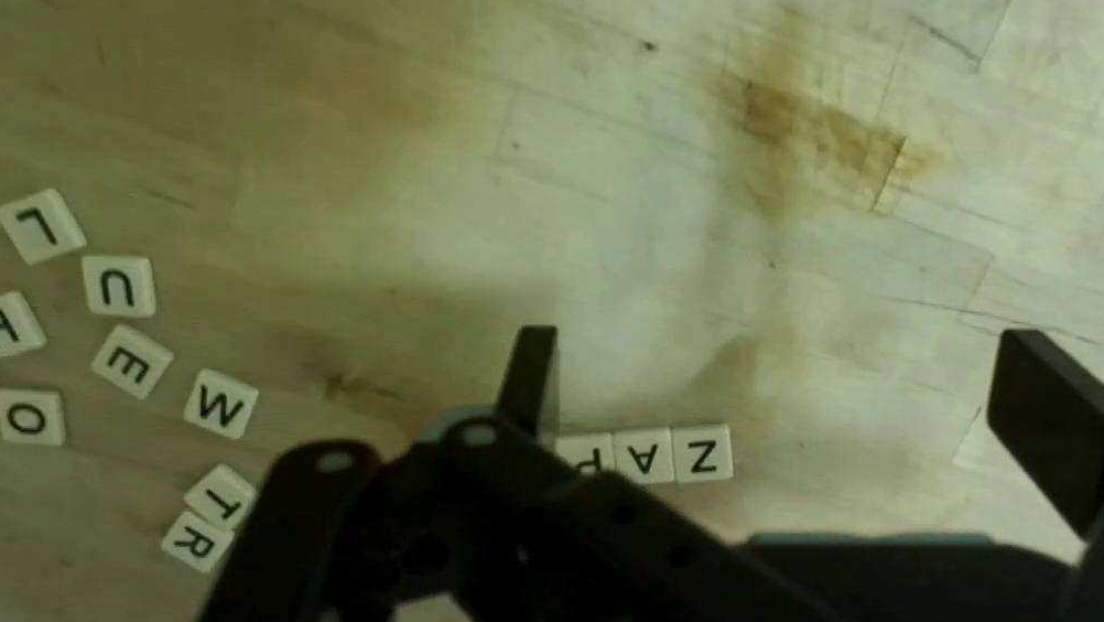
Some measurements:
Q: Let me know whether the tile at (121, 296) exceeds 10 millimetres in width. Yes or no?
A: Yes
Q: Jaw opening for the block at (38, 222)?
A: 20 millimetres
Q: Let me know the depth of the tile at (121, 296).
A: 245 millimetres
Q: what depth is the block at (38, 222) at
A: 238 millimetres
